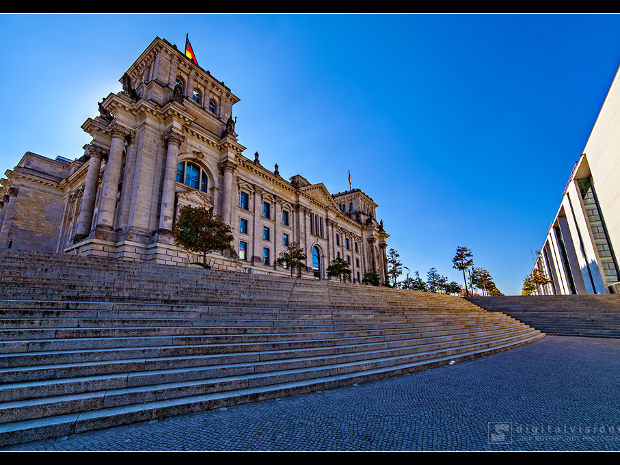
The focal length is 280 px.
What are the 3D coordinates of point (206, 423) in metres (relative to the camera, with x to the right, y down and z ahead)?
(-1.39, 2.57, 3.83)

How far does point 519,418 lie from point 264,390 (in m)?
3.94

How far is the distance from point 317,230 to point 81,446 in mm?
41541

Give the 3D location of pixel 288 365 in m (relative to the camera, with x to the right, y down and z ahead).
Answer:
(-0.48, 2.90, 6.19)

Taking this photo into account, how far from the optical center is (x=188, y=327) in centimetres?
682

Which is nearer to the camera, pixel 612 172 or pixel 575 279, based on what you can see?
pixel 612 172

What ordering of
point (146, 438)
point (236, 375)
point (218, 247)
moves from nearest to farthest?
point (146, 438)
point (236, 375)
point (218, 247)

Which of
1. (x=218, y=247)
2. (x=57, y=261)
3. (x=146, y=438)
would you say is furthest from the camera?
(x=218, y=247)

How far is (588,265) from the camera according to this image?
41575 mm

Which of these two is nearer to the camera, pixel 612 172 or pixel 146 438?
pixel 146 438

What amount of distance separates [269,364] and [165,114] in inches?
1043

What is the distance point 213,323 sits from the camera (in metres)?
7.67

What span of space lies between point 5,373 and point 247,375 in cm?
353

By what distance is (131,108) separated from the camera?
976 inches

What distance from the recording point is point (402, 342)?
9161mm

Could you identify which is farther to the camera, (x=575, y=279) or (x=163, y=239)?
(x=575, y=279)

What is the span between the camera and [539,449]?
3.14 meters

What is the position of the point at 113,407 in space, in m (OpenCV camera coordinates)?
(-2.78, 2.47, 4.05)

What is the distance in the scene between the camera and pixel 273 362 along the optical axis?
6125mm

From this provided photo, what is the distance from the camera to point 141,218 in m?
22.7

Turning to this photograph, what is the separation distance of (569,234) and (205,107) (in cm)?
6239

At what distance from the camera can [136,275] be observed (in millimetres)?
11475

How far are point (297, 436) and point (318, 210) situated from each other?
140 ft
